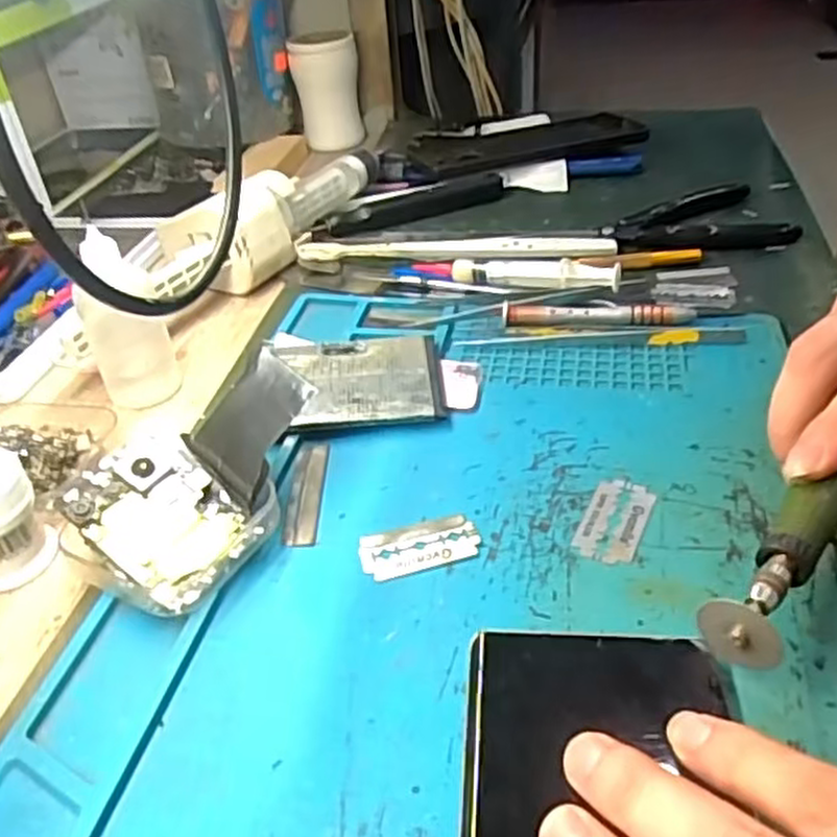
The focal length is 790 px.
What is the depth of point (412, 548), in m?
0.28
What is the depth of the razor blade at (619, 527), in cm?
28.7
